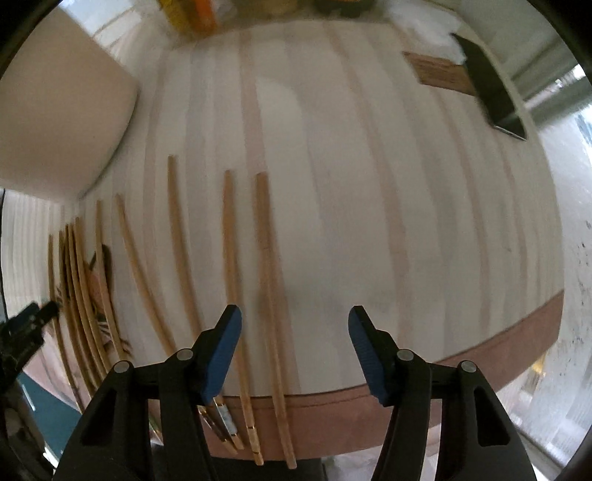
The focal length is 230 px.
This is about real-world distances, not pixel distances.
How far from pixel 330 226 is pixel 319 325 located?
0.201ft

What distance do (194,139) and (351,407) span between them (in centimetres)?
22.5

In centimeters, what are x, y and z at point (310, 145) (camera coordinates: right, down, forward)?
(1.0, -6.9, 13.6)

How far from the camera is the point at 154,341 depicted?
13.7cm

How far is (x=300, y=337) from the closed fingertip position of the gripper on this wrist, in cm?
1.8

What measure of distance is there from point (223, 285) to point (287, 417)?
0.108m

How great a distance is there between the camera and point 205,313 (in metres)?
0.137

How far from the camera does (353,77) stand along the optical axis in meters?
0.136

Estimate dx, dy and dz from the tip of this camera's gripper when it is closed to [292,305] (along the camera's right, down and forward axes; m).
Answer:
(-0.003, -0.004, 0.007)

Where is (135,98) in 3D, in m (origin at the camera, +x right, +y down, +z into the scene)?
(-0.154, -0.148, 0.139)

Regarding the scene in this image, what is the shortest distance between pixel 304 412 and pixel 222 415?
60 millimetres

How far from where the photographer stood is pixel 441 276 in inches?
5.29

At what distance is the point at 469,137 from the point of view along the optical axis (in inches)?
5.26

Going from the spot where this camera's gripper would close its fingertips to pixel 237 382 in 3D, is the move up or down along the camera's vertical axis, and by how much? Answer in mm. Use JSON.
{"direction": "down", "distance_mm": 52}

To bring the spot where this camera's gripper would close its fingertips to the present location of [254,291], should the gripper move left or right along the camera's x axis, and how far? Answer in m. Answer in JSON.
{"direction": "left", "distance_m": 0.026}

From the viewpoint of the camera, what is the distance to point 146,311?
13.8cm

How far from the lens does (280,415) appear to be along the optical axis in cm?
13.2

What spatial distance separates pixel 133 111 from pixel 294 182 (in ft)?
0.568

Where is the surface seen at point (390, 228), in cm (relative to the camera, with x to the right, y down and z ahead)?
(6.0, -1.5, 13.5)

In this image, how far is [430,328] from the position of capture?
0.134 m

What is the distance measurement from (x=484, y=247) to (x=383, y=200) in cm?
9.7

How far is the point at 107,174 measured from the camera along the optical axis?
139mm
